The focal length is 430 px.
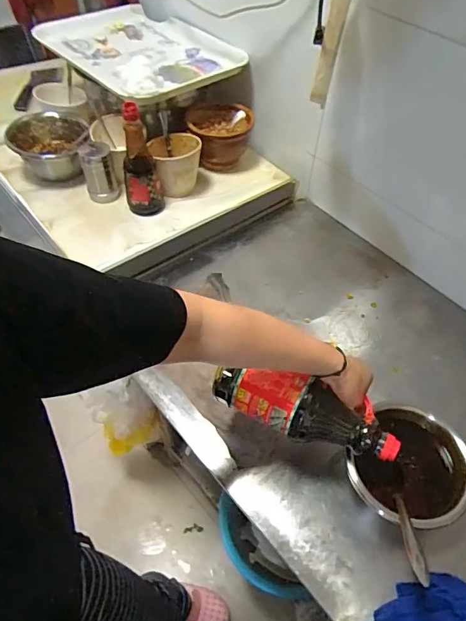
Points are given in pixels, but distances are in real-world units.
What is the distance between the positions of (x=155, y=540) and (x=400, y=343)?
0.95 m

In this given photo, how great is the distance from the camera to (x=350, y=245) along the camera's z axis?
967 millimetres

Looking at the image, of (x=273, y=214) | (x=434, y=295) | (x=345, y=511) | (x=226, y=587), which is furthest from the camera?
(x=226, y=587)

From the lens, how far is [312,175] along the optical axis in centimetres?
100.3

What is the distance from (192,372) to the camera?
2.411 feet

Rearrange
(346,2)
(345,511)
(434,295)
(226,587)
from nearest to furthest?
(345,511)
(346,2)
(434,295)
(226,587)

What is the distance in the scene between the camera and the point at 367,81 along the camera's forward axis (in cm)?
81.8

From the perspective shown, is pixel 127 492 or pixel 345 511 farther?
pixel 127 492

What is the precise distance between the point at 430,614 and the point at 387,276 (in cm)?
60.6

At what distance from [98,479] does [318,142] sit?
111.2cm

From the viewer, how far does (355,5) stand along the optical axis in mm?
752

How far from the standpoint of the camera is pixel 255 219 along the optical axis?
0.98 meters

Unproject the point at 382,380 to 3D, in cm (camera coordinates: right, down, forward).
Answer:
(26.5, 12.4, 75.6)

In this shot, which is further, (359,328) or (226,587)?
(226,587)

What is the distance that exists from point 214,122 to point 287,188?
0.709 ft

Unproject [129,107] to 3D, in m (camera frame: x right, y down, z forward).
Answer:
(-0.173, -0.343, 0.755)

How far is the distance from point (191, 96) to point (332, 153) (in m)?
0.33

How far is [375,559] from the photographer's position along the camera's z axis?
576 mm

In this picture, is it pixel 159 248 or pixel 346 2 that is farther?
pixel 159 248

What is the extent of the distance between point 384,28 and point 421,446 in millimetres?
682

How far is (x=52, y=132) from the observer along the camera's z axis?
969mm

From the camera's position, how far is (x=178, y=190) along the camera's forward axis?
930 mm

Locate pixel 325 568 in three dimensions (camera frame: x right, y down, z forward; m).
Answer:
(0.125, 0.347, 0.568)
